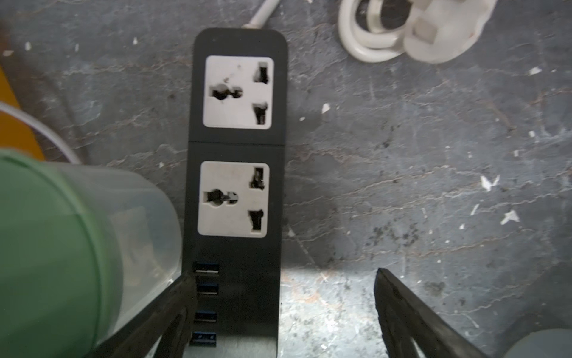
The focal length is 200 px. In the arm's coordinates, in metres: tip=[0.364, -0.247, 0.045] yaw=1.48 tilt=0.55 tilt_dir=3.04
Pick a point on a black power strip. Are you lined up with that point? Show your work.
Black power strip: pixel (233, 264)
Going straight down, the gripper lands at: (285, 282)
Error right in the image ≈ -0.025 m
Error up in the image ≈ 0.009 m
Image right, in the arm's axes = (cos(yaw), sin(yaw)) = (cos(1.48), sin(1.48)) = (0.091, 0.996)
Image up, in the arm's axes = (-sin(yaw), cos(yaw)) = (-0.996, 0.091)
Move = error right × image right + error up × image up = -0.025 × (0.091, 0.996) + 0.009 × (-0.996, 0.091) = (-0.011, -0.024) m
New position = tip + move = (0.364, -0.247) + (-0.011, -0.024) = (0.353, -0.271) m
Distance to move = √((-0.011)² + (-0.024)²) = 0.026 m
Lined up (within 0.02 m)? 0.026 ≥ 0.02, so no
